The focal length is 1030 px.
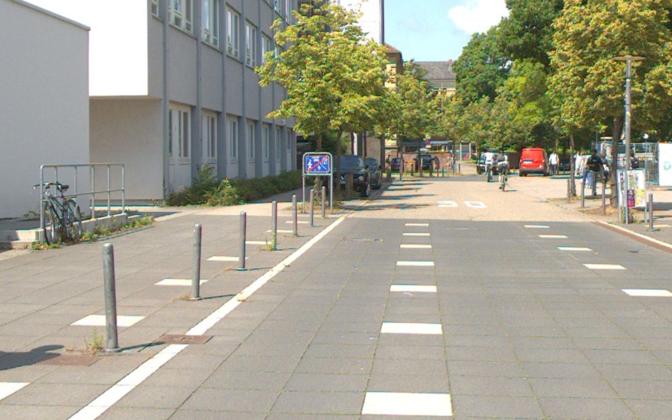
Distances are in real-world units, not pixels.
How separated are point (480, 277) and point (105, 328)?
19.5 feet

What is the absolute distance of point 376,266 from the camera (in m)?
15.1

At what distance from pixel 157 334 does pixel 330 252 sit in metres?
7.97

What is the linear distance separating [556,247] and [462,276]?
5.11 m

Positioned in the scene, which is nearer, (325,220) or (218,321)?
(218,321)

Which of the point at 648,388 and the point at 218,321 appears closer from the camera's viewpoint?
the point at 648,388

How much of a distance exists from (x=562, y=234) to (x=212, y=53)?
66.3 ft

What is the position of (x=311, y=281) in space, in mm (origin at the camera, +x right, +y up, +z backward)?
(-305, -872, -13203)

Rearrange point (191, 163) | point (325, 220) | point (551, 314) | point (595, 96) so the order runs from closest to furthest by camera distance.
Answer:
point (551, 314)
point (325, 220)
point (595, 96)
point (191, 163)

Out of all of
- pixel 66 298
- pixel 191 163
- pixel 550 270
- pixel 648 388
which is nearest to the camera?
pixel 648 388

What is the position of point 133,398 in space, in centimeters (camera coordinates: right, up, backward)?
(-130, -116, -676)

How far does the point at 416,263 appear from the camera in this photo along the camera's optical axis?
1556cm

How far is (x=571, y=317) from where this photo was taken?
10378 mm

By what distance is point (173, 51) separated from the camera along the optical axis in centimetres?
3247

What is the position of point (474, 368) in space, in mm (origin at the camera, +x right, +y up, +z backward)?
(1031, -1123, -7666)

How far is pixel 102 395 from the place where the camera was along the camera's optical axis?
689cm

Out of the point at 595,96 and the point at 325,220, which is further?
the point at 595,96

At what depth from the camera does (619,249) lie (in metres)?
18.3

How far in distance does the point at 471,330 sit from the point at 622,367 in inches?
75.5

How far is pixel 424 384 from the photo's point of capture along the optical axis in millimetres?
7260

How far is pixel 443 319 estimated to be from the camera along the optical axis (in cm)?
1016

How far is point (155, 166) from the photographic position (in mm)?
31413

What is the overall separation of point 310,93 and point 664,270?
50.9 feet
